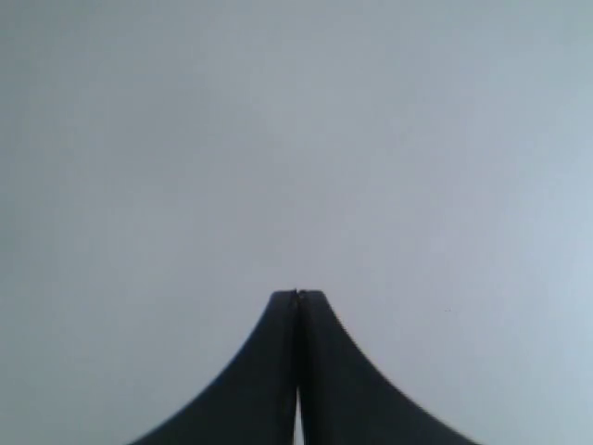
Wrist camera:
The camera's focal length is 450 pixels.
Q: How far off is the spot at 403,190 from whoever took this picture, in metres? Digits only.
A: 0.552
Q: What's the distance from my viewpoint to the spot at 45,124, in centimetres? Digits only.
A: 54.2
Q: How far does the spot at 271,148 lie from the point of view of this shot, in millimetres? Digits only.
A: 548
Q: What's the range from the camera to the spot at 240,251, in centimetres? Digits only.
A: 54.6
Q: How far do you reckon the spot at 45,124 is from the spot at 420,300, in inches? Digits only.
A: 19.3
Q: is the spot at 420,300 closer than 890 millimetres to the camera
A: Yes
